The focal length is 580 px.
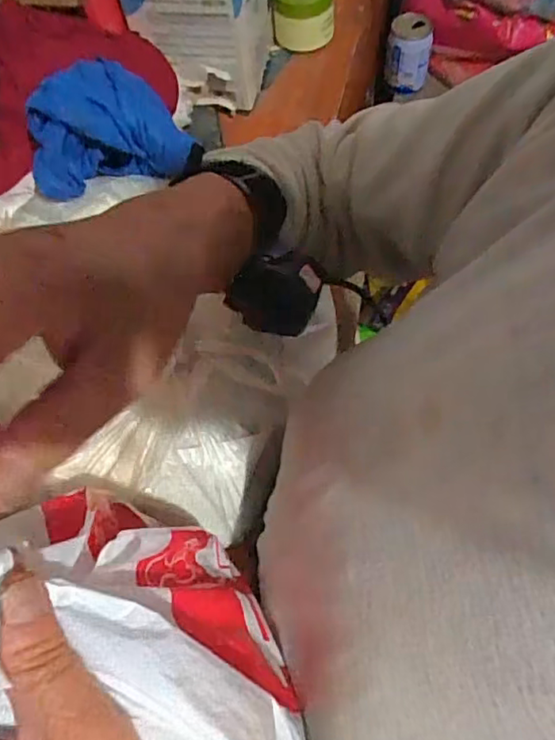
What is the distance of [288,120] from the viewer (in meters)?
0.66

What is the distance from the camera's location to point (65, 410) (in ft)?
0.59

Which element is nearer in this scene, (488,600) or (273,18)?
(488,600)

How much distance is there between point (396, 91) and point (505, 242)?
758mm

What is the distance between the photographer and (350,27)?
707 millimetres

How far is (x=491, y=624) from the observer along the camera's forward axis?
7.29 inches

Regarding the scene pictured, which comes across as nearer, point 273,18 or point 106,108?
point 106,108

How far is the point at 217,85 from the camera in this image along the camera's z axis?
59.7cm

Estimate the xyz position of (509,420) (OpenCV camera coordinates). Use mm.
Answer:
(79, 17, 195)

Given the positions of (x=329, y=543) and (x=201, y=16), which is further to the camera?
(x=201, y=16)

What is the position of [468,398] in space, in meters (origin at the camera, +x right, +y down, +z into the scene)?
(0.071, 0.011, 0.213)

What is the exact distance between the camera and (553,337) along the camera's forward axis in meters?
0.19

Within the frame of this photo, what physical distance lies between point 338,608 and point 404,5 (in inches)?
34.59

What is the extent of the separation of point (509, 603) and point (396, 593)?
53 millimetres

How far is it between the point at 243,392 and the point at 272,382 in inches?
0.89

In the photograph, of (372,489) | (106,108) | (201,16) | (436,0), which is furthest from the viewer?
(436,0)

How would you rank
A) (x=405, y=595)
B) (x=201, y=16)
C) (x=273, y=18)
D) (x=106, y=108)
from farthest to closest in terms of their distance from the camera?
(x=273, y=18) → (x=201, y=16) → (x=106, y=108) → (x=405, y=595)

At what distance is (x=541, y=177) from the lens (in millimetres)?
238

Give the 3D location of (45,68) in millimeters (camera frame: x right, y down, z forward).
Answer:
(-198, -258, 505)

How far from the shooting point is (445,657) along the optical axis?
0.654 ft

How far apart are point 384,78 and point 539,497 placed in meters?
0.86

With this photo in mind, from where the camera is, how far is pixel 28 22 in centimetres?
49.5

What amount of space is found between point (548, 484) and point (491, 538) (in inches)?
1.06
